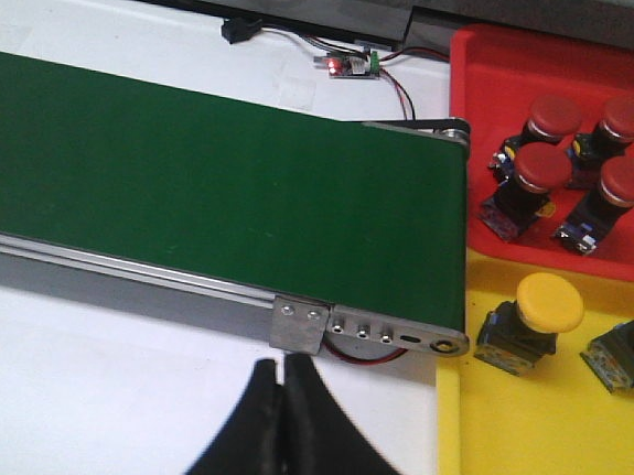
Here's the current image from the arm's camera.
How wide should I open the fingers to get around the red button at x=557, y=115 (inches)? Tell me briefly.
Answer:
Somewhere near 1.4 in.
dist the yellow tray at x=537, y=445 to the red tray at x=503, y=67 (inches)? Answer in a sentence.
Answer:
I'd say 13.9 in.
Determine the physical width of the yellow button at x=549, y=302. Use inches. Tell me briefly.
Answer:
The yellow button at x=549, y=302: about 1.4 in.
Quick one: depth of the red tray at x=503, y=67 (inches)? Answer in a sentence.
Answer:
It's about 20.7 in away.
